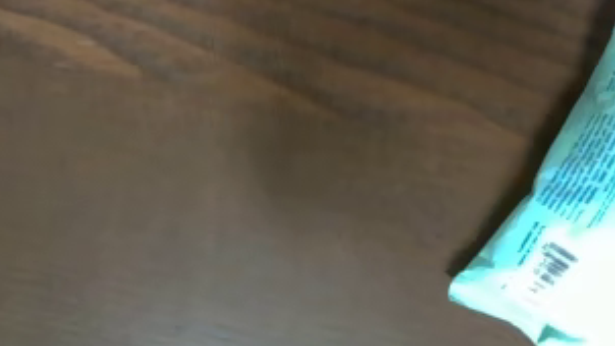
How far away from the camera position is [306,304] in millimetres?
258

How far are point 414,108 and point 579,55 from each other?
0.07 meters

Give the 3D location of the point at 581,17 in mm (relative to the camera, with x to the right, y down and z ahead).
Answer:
(111, -63, 269)

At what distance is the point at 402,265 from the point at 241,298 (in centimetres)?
6.5

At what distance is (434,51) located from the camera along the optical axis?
0.27 m

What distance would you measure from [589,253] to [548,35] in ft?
0.30

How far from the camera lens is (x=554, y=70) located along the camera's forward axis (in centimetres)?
26.7

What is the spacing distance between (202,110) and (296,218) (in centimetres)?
5.6

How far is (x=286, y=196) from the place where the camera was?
0.863 feet

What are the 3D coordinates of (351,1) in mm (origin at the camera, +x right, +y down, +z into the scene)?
(18, -68, 271)

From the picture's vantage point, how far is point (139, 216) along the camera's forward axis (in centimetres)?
26.3

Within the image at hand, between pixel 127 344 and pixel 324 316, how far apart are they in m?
0.08

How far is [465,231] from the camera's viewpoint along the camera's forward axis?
0.26 meters

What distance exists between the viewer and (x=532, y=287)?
238 mm

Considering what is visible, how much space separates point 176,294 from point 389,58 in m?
0.13

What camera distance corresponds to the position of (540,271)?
23.6cm

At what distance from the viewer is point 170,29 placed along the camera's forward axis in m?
0.27

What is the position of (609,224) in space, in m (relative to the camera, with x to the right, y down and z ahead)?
(0.108, 0.018, 0.229)
